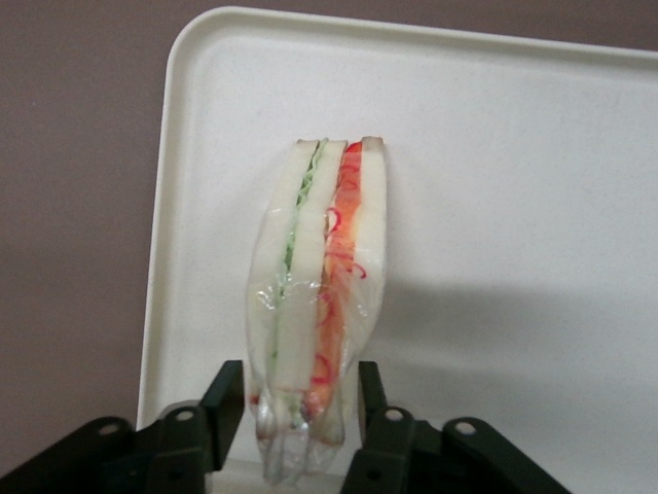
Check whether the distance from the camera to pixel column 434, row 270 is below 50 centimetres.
Yep
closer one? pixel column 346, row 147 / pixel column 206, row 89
Pixel column 346, row 147
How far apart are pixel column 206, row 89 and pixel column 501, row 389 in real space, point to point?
23.2 centimetres
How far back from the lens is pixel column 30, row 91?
22.7 centimetres
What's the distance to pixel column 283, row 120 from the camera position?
21.6 centimetres
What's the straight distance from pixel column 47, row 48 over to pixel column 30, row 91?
2.6 centimetres
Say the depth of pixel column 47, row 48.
22.4 centimetres
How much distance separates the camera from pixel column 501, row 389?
22.0 centimetres
